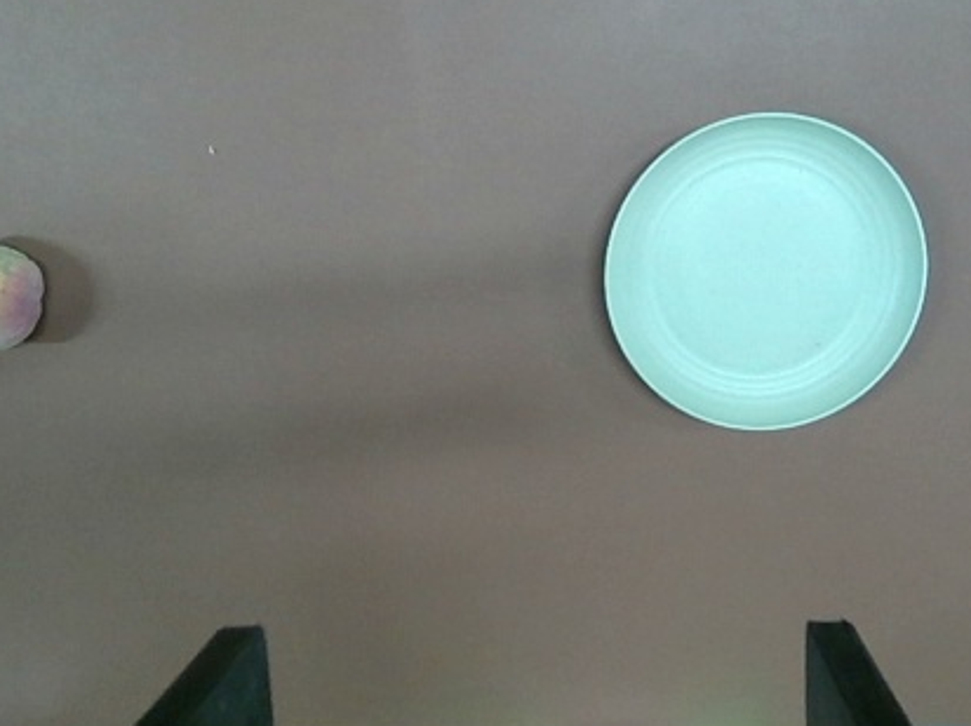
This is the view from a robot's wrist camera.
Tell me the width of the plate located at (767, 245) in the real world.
Roughly 22.4 cm

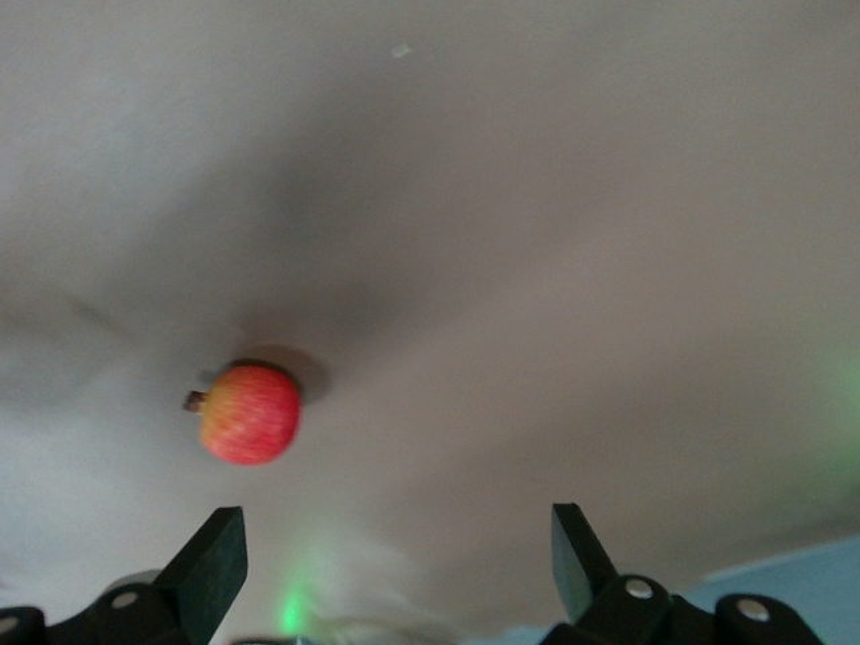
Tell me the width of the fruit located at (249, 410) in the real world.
Roughly 7.9 cm

